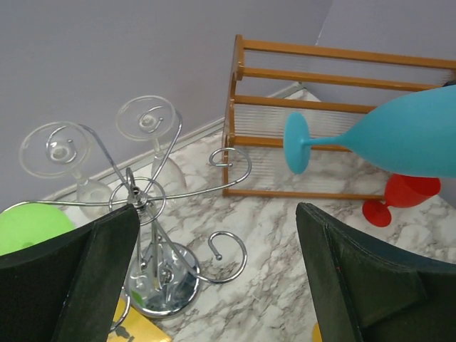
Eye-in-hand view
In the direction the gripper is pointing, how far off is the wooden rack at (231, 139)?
Estimated 329 millimeters.
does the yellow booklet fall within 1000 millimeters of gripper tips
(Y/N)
Y.
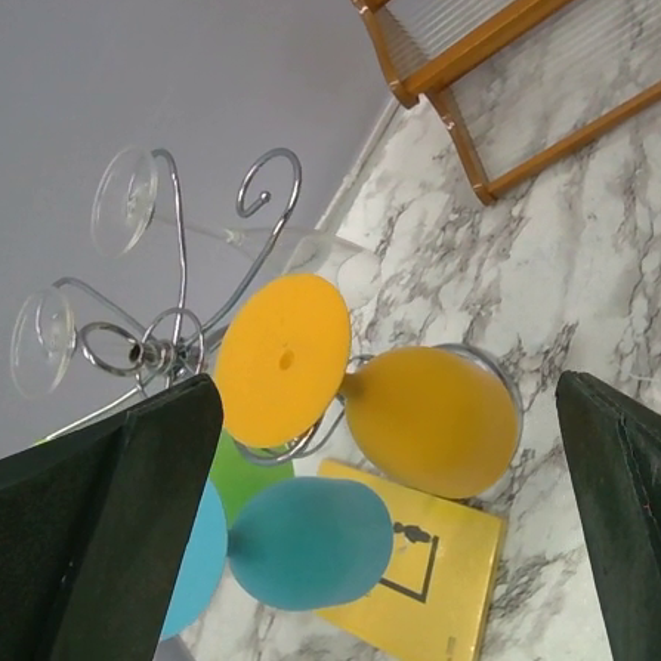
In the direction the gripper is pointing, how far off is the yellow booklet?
Estimated 48 millimeters.
